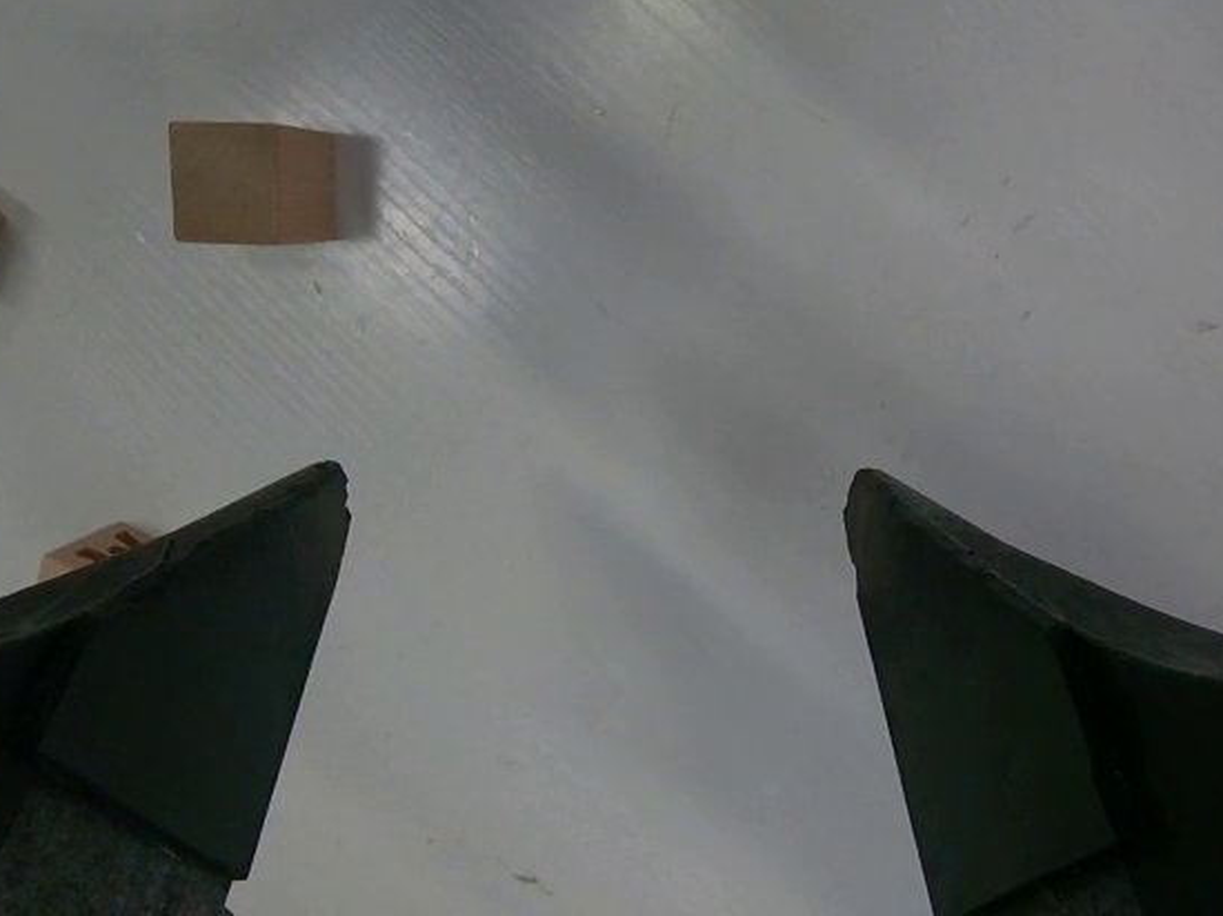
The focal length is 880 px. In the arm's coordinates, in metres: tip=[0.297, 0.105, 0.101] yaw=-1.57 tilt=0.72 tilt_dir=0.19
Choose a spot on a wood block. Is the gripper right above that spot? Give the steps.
Wood block: pixel (254, 183)
Where the gripper would land: (664, 388)
Error right in the picture ≈ -0.099 m
Error up in the picture ≈ 0.055 m
Picture right, in the arm's axes = (cos(yaw), sin(yaw)) = (cos(-1.57), sin(-1.57)) = (0.001, -1.000)
Picture up, in the arm's axes = (-sin(yaw), cos(yaw)) = (1.000, 0.001)
Move = error right × picture right + error up × picture up = -0.099 × (0.001, -1.000) + 0.055 × (1.000, 0.001) = (0.055, 0.099) m
Target = tip + move = (0.297, 0.105) + (0.055, 0.099) = (0.352, 0.204) m
Distance to move = √(0.055² + 0.099²) = 0.113 m
Lined up (within 0.02 m)? 0.113 ≥ 0.02, so no
